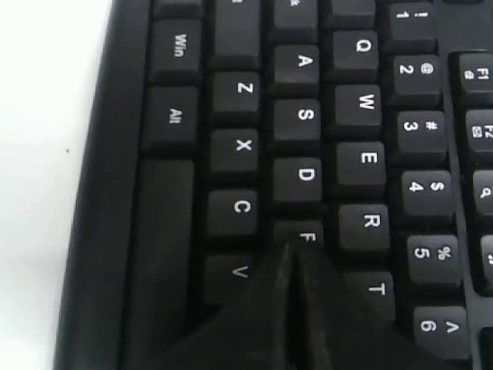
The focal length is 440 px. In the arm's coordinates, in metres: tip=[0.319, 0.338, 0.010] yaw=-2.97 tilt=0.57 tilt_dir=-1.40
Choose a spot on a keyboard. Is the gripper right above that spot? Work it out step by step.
Keyboard: pixel (350, 114)
Spot straight below the gripper: (294, 296)
Offset right in the picture ≈ 0.017 m
Offset up in the picture ≈ 0.055 m
Picture right, in the arm's axes = (cos(yaw), sin(yaw)) = (cos(-2.97), sin(-2.97)) = (-0.985, -0.171)
Picture up, in the arm's axes = (-sin(yaw), cos(yaw)) = (0.171, -0.985)
Move = offset right × picture right + offset up × picture up = 0.017 × (-0.985, -0.171) + 0.055 × (0.171, -0.985) = (-0.007, -0.057) m
Target = tip + move = (0.319, 0.338) + (-0.007, -0.057) = (0.312, 0.281) m
Length of the move = √((-0.007)² + (-0.057)²) = 0.057 m
Lined up (within 0.02 m)? 0.057 ≥ 0.02, so no
